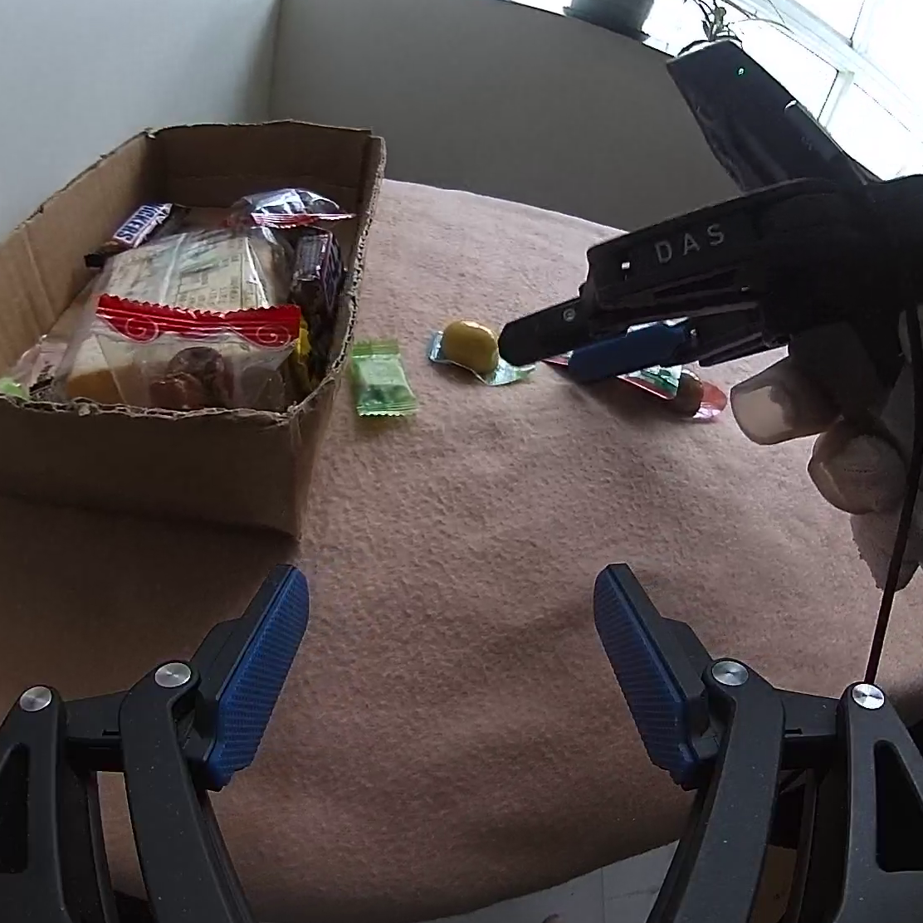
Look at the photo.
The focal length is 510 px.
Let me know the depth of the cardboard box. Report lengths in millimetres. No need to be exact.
Roughly 122 millimetres

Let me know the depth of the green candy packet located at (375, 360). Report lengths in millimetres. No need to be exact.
Roughly 220 millimetres

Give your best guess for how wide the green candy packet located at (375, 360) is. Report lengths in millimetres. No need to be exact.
Roughly 22 millimetres

